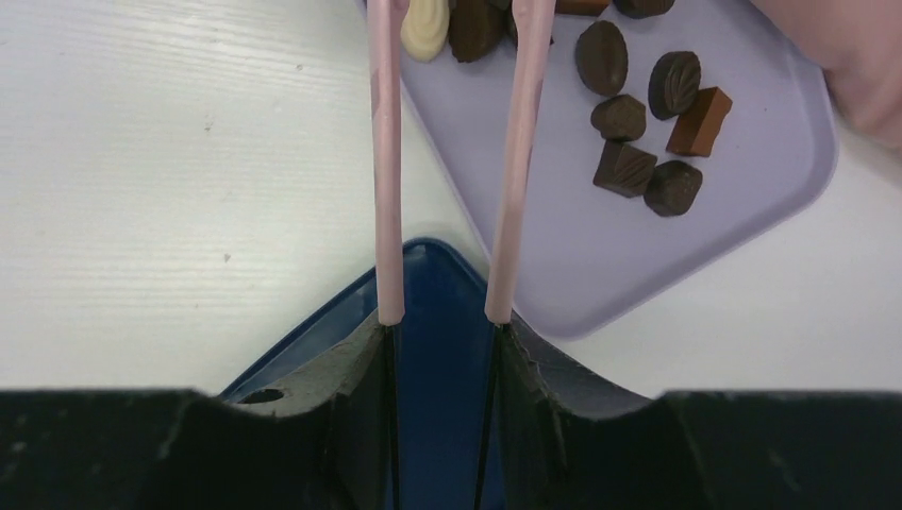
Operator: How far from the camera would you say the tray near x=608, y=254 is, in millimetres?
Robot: About 271 mm.
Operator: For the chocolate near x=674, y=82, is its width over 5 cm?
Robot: no
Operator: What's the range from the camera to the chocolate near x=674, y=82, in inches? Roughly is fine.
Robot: It's 10 in away.
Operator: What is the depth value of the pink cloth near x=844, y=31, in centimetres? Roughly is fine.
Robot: 22 cm.
